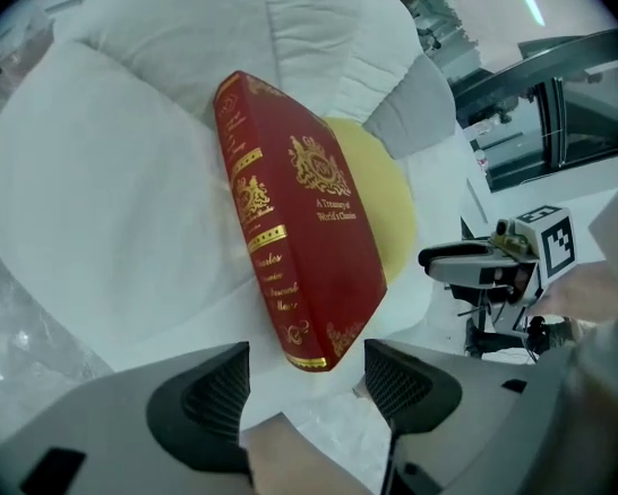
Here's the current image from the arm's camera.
range to the spot at 411,288	37.0 cm
the spot at 369,233 ↔ the spot at 318,213 distance	9.6 cm
the spot at 394,293 camera depth	35.1 cm
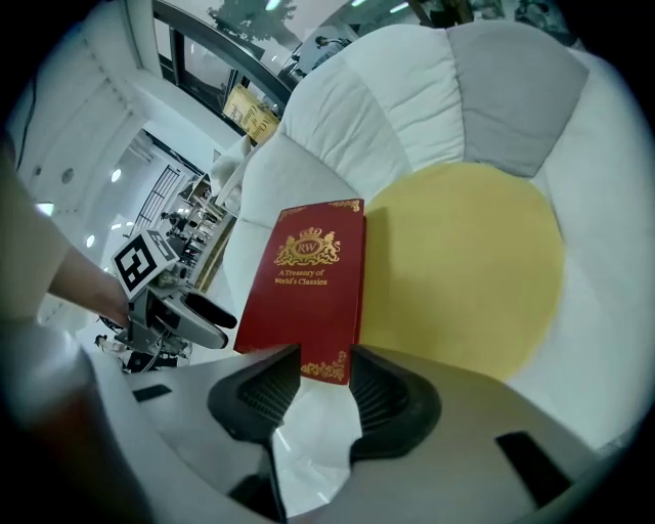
range to the spot at 325,201	31.7 cm
the spot at 325,167 ↔ the spot at 340,210 distance	16.0 cm
the spot at 325,167 camera depth	31.3 cm
